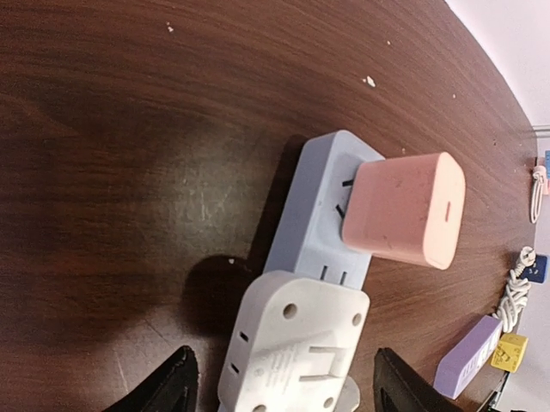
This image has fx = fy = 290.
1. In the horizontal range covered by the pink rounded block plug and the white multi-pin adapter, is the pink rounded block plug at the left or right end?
right
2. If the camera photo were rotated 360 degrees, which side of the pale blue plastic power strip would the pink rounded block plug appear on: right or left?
right
